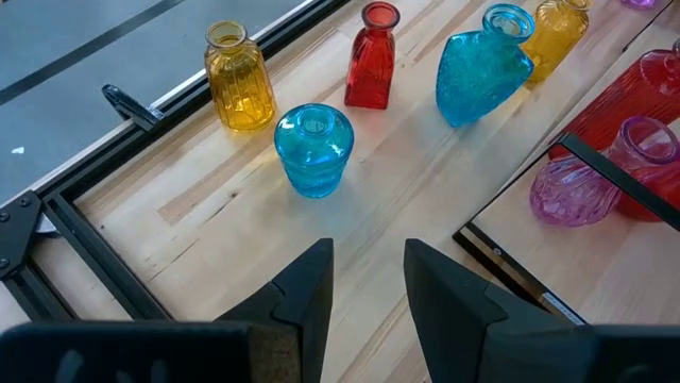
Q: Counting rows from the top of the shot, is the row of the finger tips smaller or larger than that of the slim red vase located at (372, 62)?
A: larger
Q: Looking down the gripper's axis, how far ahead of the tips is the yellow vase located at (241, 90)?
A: 25.5 centimeters
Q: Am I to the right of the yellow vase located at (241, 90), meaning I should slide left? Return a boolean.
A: true
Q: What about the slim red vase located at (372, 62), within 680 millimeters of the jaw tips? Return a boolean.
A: true
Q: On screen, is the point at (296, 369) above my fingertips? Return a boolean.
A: false
